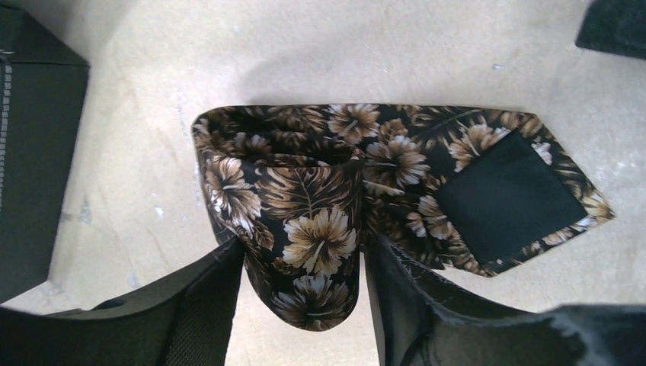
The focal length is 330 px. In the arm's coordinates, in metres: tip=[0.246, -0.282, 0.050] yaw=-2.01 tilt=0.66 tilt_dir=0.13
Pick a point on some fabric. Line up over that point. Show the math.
Fabric: pixel (326, 175)
Going straight down, the gripper lands at: (310, 241)
Error right in the picture ~ 0.017 m
Error up in the picture ~ 0.038 m
Picture right, in the arm's axes = (cos(yaw), sin(yaw)) = (cos(-2.01), sin(-2.01)) = (-0.425, -0.905)
Picture up, in the arm's axes = (-sin(yaw), cos(yaw)) = (0.905, -0.425)
Move = error right * picture right + error up * picture up = 0.017 * (-0.425, -0.905) + 0.038 * (0.905, -0.425) = (0.027, -0.032) m
Target = tip + move = (0.246, -0.282) + (0.027, -0.032) = (0.273, -0.314) m
Distance to move = sqrt(0.027**2 + (-0.032)**2) = 0.042 m
Lined up before the move (within 0.02 m)? 0.042 >= 0.02, so no
